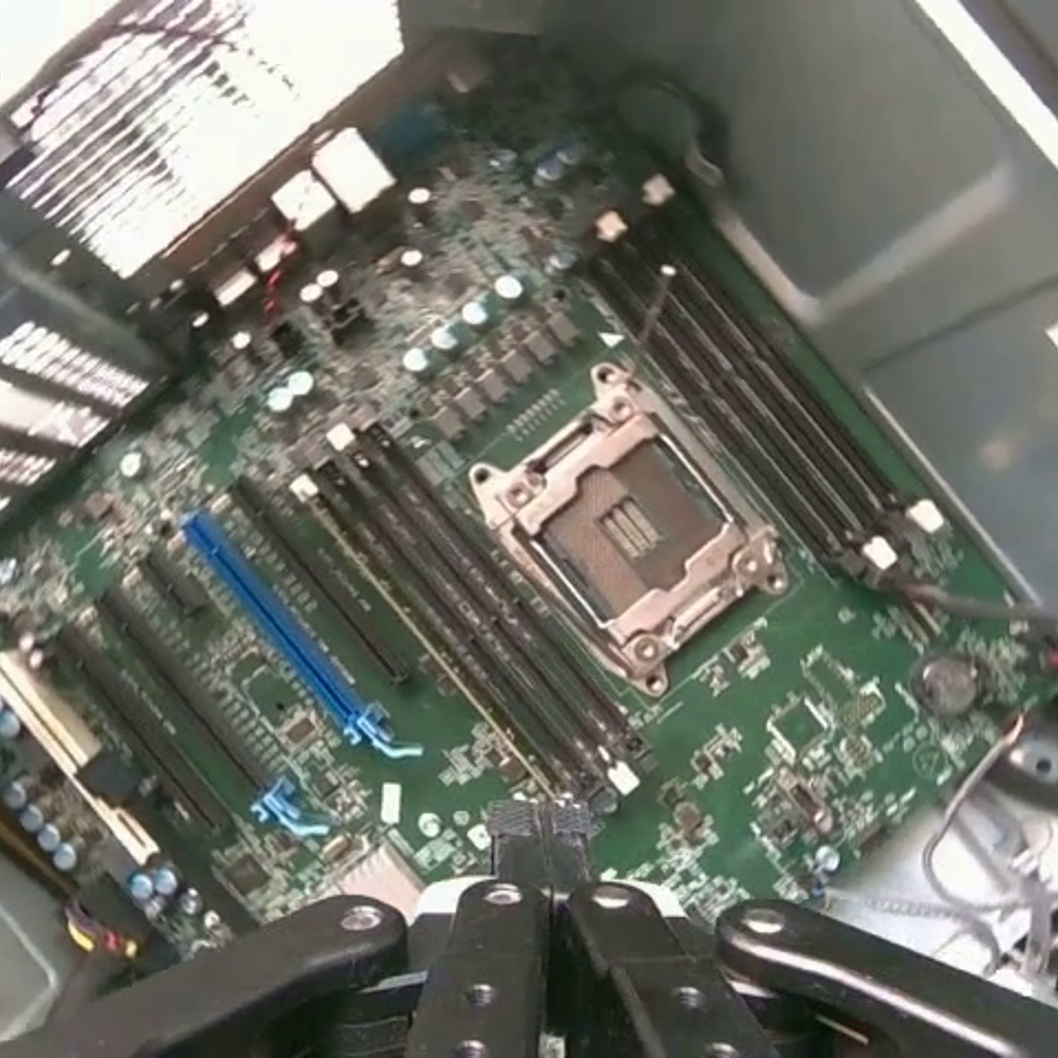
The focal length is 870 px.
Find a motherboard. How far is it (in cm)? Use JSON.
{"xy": [508, 508], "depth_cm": 30.2}
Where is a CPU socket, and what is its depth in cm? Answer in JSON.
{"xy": [620, 516], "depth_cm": 30.6}
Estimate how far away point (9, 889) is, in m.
0.288
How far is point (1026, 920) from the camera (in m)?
0.313
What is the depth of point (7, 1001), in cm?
25.5
